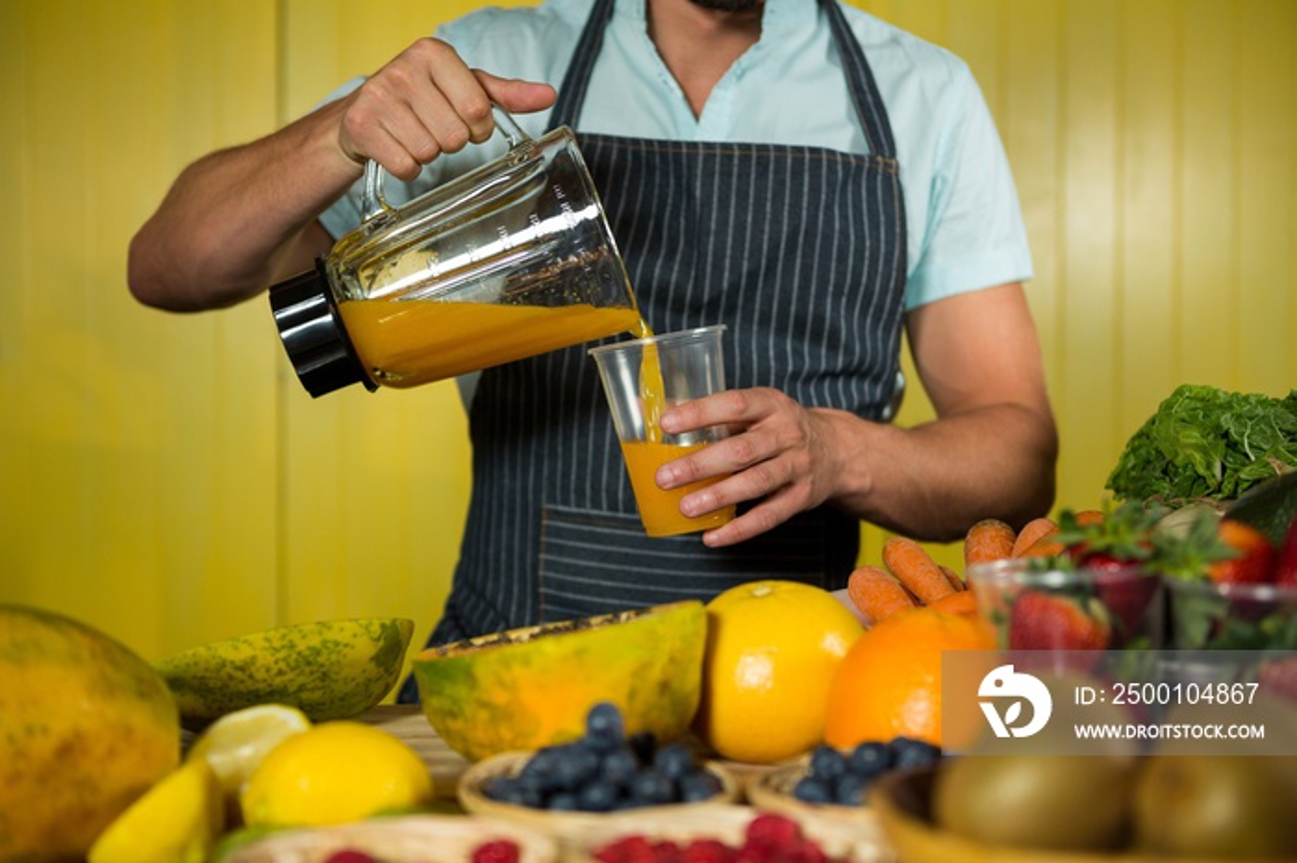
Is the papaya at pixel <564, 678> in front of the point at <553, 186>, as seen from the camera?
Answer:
yep
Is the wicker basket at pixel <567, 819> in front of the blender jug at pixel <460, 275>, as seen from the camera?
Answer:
yep
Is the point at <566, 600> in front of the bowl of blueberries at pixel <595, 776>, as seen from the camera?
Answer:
nope
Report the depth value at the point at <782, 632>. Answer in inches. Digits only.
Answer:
48.6
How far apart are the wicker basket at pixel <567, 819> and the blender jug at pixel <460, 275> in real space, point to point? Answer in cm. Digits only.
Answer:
53.4
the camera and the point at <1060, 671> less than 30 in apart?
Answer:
nope
